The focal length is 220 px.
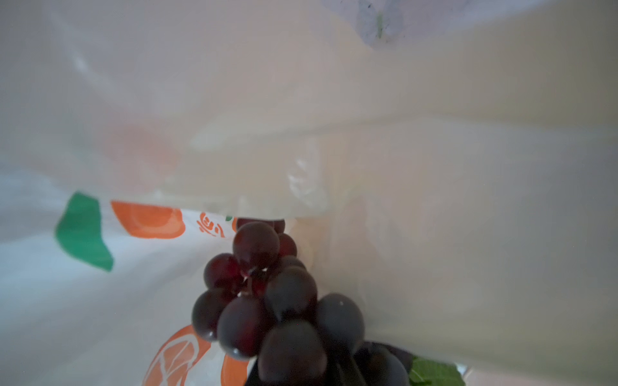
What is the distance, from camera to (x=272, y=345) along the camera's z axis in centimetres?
6.4

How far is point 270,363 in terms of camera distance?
0.061m

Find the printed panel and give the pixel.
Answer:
(147, 220)

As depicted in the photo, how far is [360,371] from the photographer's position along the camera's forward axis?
0.074 m

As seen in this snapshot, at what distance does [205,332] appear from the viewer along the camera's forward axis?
9.2 cm

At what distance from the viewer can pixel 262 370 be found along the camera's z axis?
6.2 cm
